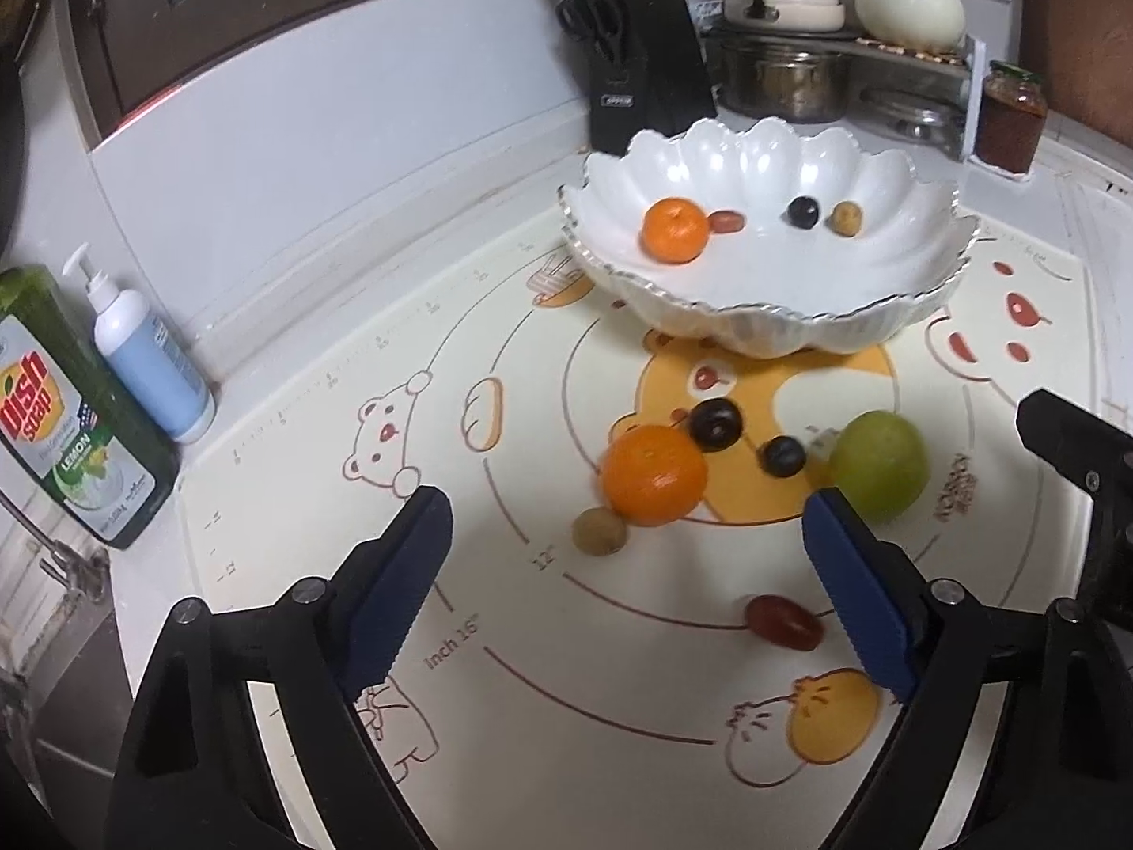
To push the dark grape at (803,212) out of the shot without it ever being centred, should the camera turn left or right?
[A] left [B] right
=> [A]
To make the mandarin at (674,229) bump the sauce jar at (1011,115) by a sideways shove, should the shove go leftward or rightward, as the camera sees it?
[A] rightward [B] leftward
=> [A]
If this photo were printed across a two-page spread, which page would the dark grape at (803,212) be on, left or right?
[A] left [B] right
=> [B]
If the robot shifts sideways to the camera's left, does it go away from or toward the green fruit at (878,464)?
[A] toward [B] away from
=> [B]
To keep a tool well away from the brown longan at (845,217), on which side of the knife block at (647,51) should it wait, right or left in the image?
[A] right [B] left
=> [B]
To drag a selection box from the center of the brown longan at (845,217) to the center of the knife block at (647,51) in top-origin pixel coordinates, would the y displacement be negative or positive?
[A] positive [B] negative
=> [B]
